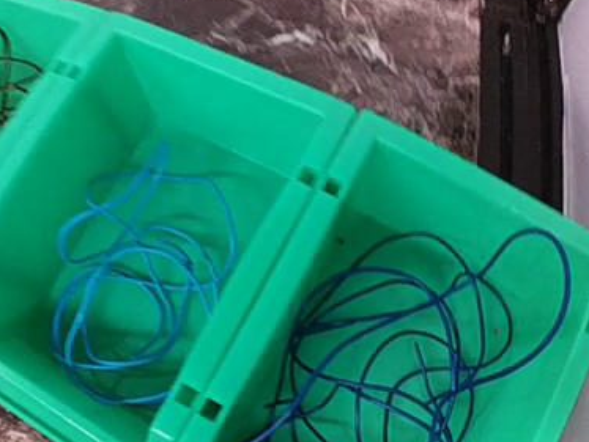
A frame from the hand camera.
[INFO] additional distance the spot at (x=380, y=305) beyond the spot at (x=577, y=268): 2.6 inches.
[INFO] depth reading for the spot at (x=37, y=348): 9.8 inches.
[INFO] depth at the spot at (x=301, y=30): 12.3 inches.
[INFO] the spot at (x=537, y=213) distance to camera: 7.5 inches.
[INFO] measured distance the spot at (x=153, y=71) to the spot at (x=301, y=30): 4.4 inches.
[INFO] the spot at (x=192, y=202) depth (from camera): 10.8 inches.
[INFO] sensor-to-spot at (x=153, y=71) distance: 9.3 inches.
